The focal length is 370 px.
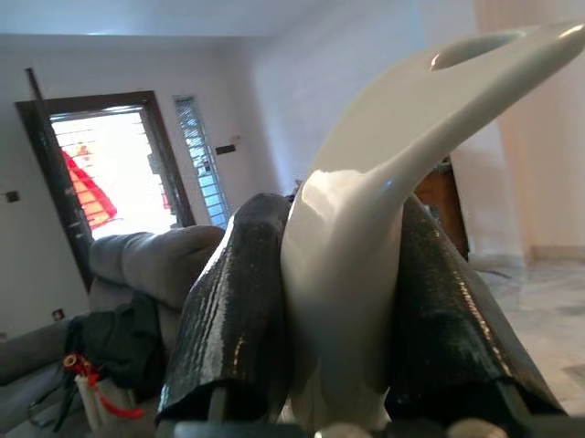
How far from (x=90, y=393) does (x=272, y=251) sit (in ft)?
3.55

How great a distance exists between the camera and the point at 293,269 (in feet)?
0.21

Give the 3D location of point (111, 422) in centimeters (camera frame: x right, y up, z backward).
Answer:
(-41.4, -47.6, -84.1)

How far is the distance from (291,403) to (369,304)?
25 millimetres

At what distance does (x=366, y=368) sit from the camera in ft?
0.21

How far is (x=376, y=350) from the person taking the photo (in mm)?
62

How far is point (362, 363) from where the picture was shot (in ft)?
0.21

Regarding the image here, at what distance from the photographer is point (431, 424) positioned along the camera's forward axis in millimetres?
77

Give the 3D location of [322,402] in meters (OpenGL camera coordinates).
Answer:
(0.005, -0.034, -0.066)

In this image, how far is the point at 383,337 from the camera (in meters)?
0.06

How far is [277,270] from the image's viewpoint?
6.7 centimetres

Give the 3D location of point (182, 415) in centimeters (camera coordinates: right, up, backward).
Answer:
(-2.4, -4.5, -8.1)

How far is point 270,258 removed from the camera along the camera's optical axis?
6.8 centimetres

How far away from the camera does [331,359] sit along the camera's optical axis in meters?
0.06
